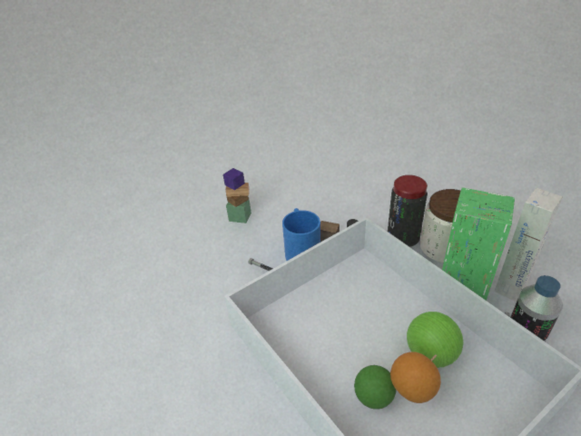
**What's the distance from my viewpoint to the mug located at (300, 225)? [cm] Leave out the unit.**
85.7

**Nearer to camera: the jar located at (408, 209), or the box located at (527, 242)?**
box

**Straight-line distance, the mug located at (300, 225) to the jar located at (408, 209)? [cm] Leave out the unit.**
20.2

